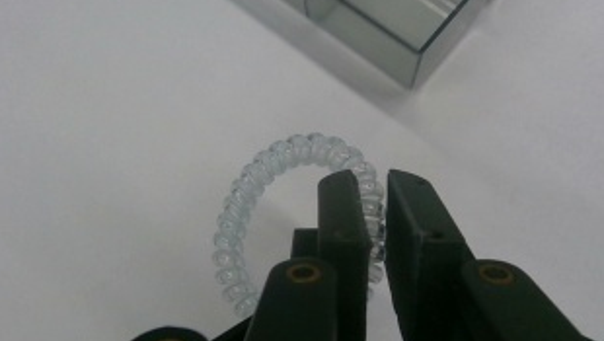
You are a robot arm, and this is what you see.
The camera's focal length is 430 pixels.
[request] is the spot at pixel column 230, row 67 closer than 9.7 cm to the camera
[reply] No
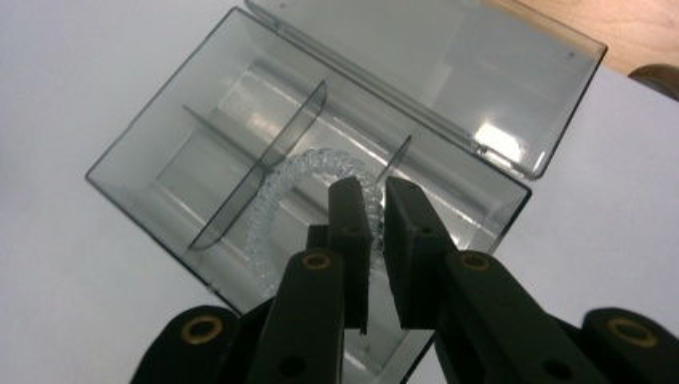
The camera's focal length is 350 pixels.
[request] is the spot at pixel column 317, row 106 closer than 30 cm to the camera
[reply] Yes
